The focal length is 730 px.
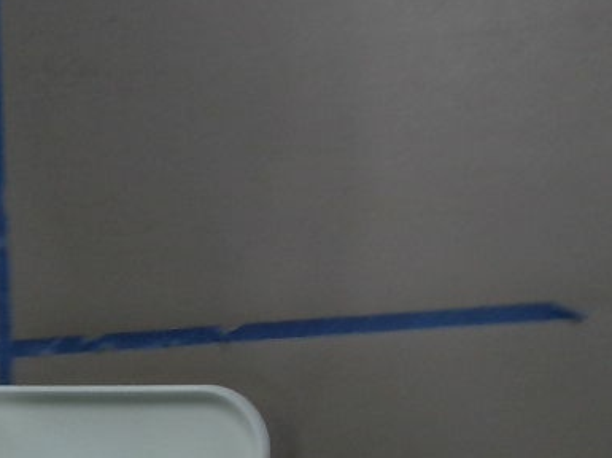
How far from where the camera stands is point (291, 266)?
41.0 centimetres

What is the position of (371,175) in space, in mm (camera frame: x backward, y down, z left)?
(-415, -29, -36)

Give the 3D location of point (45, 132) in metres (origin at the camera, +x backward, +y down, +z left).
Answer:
(-0.431, -0.057, 0.153)

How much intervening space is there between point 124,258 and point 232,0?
0.16m

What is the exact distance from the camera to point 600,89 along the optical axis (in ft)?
1.35

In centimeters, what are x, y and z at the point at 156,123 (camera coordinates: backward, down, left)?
(-42.8, -6.1, 8.7)

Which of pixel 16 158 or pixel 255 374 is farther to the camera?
pixel 16 158

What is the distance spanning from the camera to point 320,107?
1.385 ft

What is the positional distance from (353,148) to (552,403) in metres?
0.17

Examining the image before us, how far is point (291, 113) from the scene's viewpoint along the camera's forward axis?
423 mm

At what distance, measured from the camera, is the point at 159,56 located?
43.3 centimetres

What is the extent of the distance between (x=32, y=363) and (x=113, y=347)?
4.9cm

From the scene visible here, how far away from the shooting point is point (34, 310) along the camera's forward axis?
1.366 ft

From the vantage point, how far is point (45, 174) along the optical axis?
0.43 metres

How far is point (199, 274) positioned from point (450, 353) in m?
0.15

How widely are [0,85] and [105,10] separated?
3.02 inches

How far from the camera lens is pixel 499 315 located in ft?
1.31

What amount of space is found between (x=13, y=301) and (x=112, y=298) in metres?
0.06

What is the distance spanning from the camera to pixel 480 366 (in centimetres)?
39.6

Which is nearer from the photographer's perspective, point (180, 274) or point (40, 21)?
point (180, 274)
